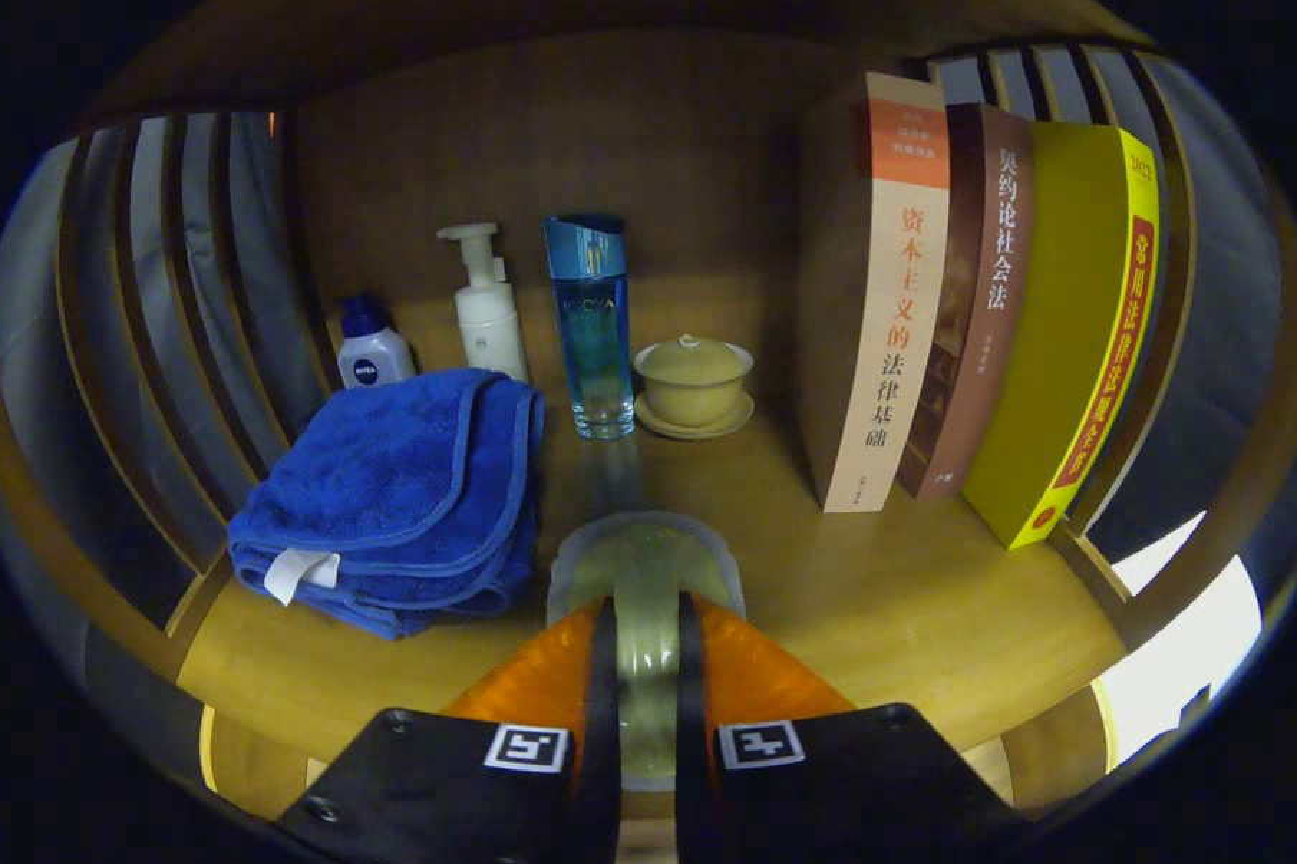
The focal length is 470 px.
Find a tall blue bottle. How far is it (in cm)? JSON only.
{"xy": [590, 325], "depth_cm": 31.3}
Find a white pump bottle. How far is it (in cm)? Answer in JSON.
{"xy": [485, 307], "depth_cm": 32.4}
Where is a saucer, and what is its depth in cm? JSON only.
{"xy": [695, 434], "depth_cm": 33.6}
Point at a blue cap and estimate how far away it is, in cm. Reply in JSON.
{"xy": [360, 316], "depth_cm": 32.0}
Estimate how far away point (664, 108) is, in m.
0.280
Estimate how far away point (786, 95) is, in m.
0.272
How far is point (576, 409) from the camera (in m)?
0.353
